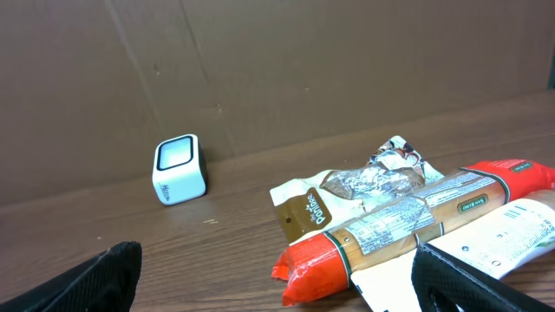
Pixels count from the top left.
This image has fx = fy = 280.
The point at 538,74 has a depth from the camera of 53.8 cm.
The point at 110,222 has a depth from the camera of 53.3 cm.
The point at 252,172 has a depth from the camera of 57.2 cm.
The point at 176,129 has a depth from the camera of 64.2 cm.
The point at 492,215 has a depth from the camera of 27.4 cm.
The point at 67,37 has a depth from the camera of 56.5 cm.
